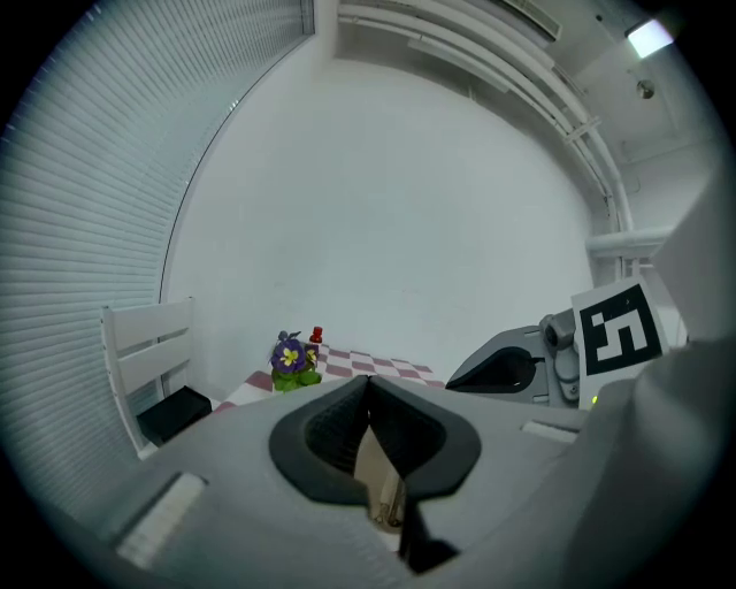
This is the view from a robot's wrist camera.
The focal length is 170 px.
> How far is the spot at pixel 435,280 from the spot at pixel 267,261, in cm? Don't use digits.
Seventy-three centimetres.
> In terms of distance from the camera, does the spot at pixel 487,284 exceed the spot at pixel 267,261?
Yes.
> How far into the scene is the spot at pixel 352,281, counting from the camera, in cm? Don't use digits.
Seventy centimetres.
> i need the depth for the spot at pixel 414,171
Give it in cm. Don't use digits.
Seventy-one centimetres.
